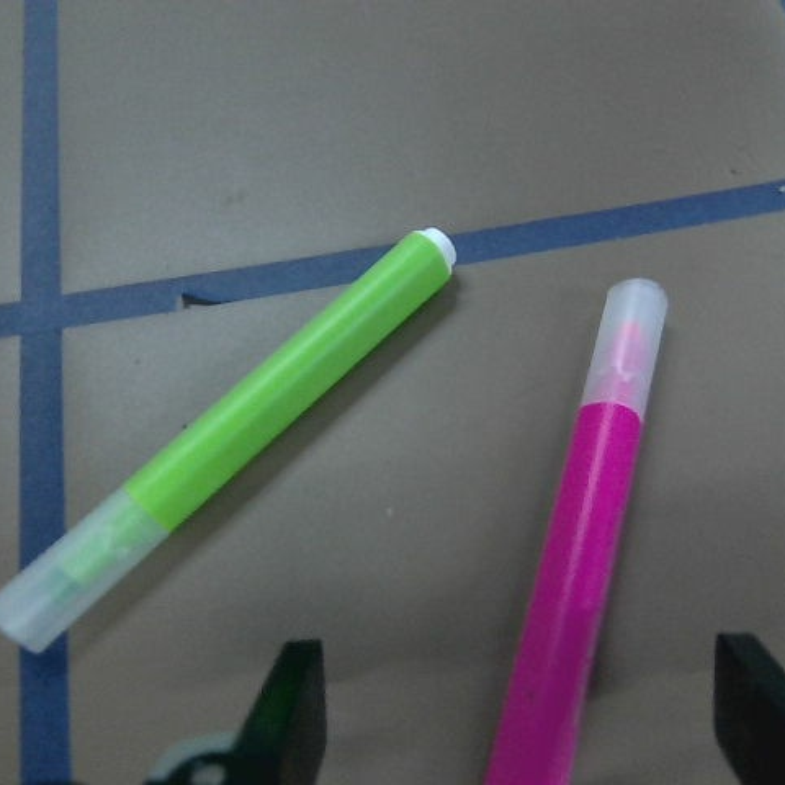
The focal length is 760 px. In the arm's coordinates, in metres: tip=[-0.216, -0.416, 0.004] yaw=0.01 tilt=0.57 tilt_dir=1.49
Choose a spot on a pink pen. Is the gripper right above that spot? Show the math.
Pink pen: pixel (533, 744)
Spot straight below the gripper: (515, 666)
Offset right in the picture: about 0.003 m
Offset up in the picture: about -0.016 m
Picture right, in the arm's axes = (cos(yaw), sin(yaw)) = (cos(0.01), sin(0.01)) = (1.000, 0.010)
Picture up, in the arm's axes = (-sin(yaw), cos(yaw)) = (-0.010, 1.000)
Move = offset right * picture right + offset up * picture up = 0.003 * (1.000, 0.010) + (-0.016) * (-0.010, 1.000) = (0.003, -0.016) m
New position = tip + move = (-0.216, -0.416) + (0.003, -0.016) = (-0.213, -0.432) m
Length of the move = sqrt(0.003^2 + (-0.016)^2) = 0.016 m
Lined up (within 0.02 m)? 0.016 < 0.02, so yes
